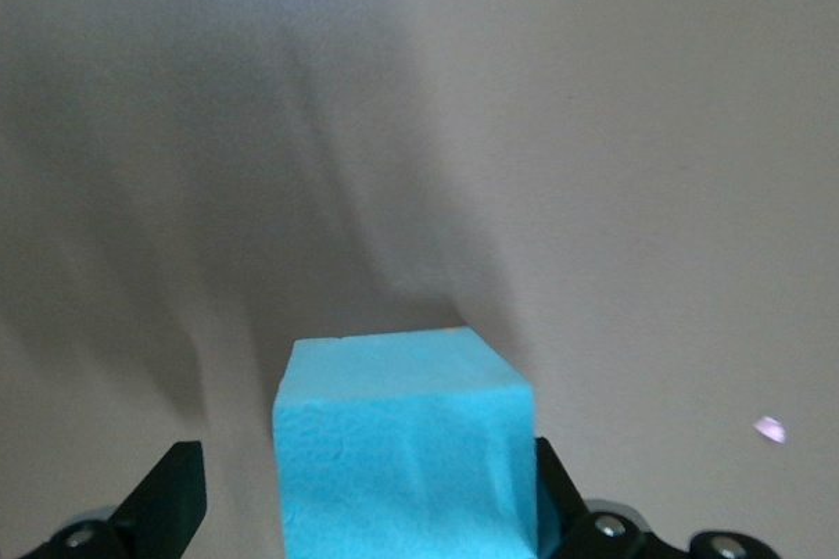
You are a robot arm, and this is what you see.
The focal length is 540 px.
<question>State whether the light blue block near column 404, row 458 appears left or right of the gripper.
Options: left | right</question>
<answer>right</answer>
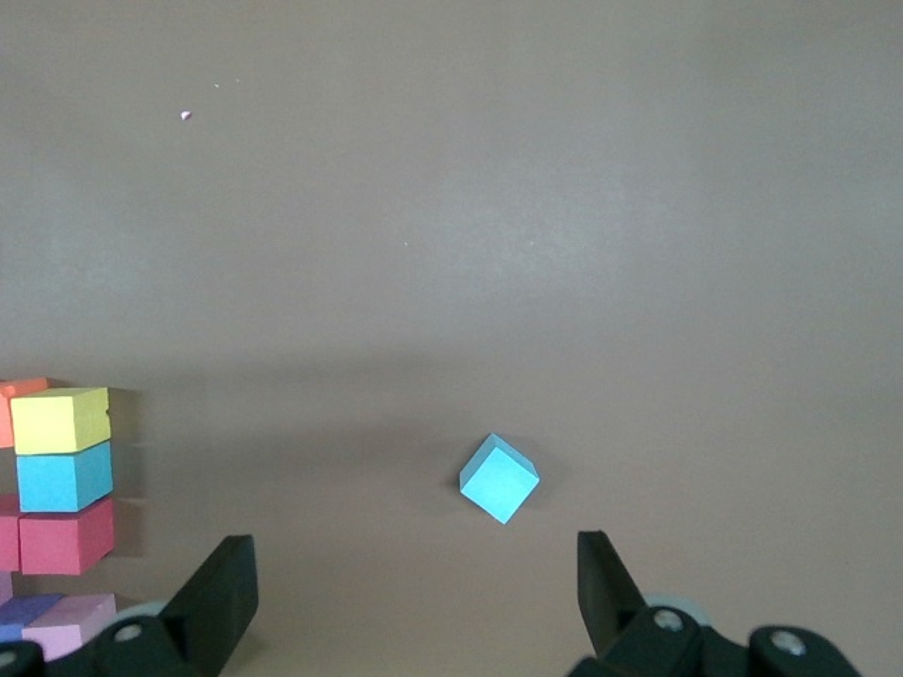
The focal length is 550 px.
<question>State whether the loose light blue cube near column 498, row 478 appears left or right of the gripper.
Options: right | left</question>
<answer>right</answer>
